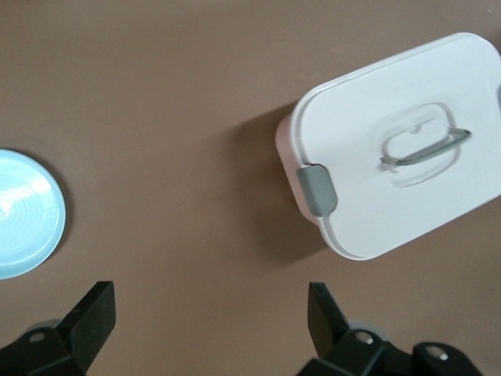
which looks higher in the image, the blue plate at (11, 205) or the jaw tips The blue plate at (11, 205) is higher in the image.
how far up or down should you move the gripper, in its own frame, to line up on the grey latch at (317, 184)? Move 0.030 m up.
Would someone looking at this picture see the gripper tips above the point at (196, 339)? Yes.
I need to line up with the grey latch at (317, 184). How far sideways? Should be 0.114 m to the right.
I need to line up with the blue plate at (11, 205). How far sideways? Should be 0.311 m to the left.
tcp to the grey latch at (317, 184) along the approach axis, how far 0.243 m or so.
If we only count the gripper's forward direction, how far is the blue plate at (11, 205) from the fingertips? About 0.311 m.
